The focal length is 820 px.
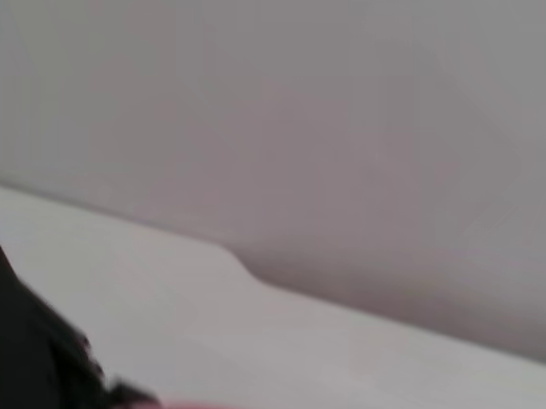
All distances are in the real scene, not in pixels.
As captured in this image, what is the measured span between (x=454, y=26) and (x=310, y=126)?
4.13 inches

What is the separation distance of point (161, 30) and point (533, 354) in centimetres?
28.4

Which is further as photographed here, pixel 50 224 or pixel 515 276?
pixel 50 224

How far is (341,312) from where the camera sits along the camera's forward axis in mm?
491

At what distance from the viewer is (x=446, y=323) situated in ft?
1.617

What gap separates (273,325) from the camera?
1.592ft

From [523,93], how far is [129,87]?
9.54 inches

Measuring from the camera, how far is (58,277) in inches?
20.84

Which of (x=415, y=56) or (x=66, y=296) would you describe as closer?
(x=415, y=56)

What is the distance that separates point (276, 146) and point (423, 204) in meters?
0.092

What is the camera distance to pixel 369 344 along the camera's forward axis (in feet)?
1.536

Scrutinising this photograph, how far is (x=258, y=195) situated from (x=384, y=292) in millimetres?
98

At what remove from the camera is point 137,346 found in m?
0.473

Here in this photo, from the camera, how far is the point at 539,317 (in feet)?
1.488

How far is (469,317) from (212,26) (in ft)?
0.734

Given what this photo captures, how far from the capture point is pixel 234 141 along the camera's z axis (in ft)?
1.609

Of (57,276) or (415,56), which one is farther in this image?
(57,276)

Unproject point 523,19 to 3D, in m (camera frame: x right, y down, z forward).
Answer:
(0.110, -0.081, 0.363)

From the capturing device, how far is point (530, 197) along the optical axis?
1.347 ft

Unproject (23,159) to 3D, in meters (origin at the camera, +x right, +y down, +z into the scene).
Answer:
(-0.184, -0.033, 0.609)

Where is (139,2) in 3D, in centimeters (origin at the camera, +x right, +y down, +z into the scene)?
(-7.5, -11.4, 46.6)
